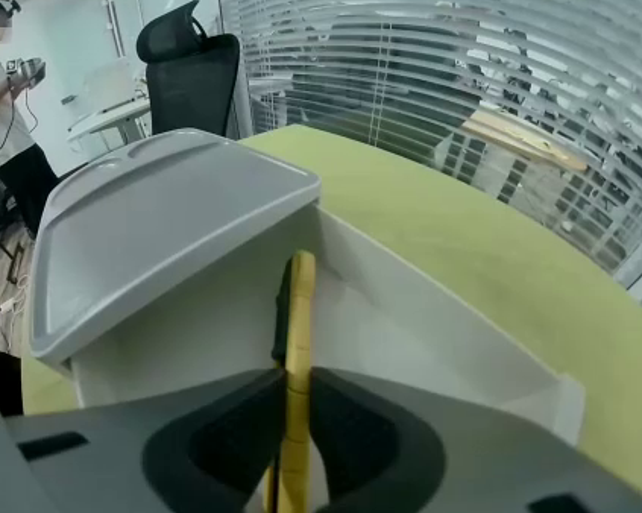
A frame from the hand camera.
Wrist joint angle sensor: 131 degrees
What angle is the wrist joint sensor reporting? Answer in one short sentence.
The wrist joint sensor reads 131 degrees.
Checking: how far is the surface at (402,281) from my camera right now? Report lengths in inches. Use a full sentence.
The surface at (402,281) sits 5.2 inches from the camera.
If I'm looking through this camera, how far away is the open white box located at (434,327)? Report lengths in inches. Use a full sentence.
The open white box located at (434,327) lies at roughly 5.1 inches from the camera.
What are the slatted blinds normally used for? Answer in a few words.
Blocking light and giving privacy
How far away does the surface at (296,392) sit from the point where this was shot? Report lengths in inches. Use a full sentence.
Relative to the camera, the surface at (296,392) sits at a depth of 3.9 inches.
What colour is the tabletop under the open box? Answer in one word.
Green
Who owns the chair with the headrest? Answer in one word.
Unknown
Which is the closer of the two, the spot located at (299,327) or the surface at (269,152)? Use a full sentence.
The nearer to the camera, of the spot located at (299,327) and the surface at (269,152), is the spot located at (299,327).
